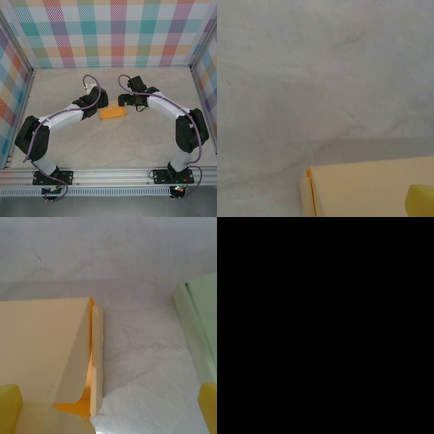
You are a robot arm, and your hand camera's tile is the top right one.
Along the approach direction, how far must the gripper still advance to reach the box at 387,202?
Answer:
The approach depth from the fingertips to the box at 387,202 is about 5.4 centimeters.
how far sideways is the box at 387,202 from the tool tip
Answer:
The arm's lateral step to align the jaws with the box at 387,202 is 7.2 centimeters right.
